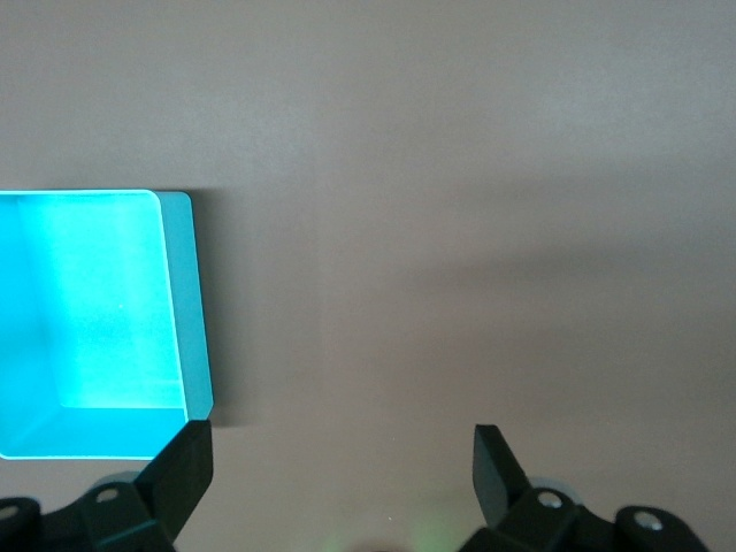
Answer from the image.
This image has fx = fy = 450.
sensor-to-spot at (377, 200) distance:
0.552 m
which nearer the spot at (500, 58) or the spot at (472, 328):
The spot at (500, 58)
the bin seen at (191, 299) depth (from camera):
0.549 m
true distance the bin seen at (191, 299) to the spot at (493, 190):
0.396 m
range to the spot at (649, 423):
0.627 m
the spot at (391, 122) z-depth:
0.529 m
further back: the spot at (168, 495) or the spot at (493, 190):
The spot at (493, 190)
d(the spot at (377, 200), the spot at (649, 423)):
0.496 m
